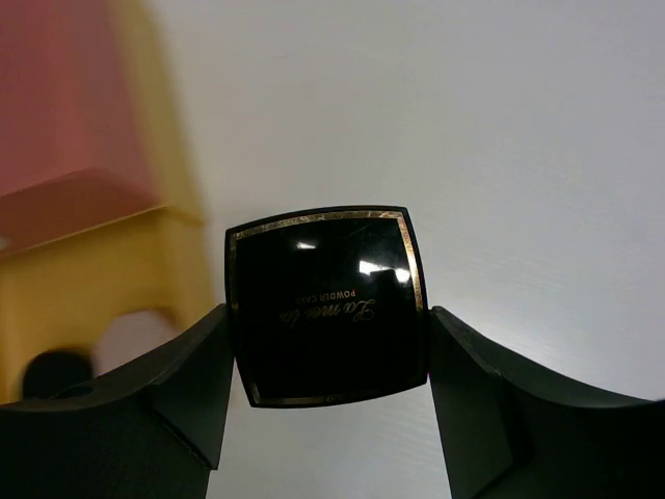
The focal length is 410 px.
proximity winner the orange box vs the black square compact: the black square compact
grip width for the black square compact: 6 cm
